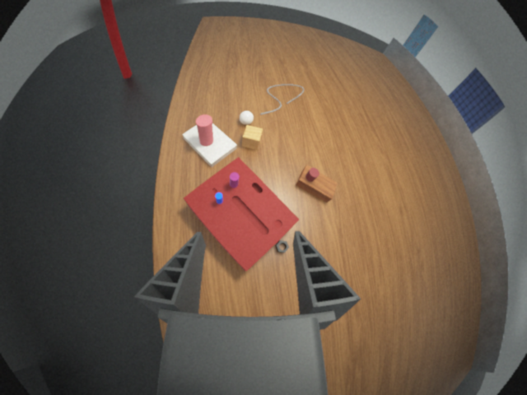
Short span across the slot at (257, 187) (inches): 0.4
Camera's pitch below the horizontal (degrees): 68
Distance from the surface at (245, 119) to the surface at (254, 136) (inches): 2.1
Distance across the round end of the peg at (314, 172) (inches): 0.8
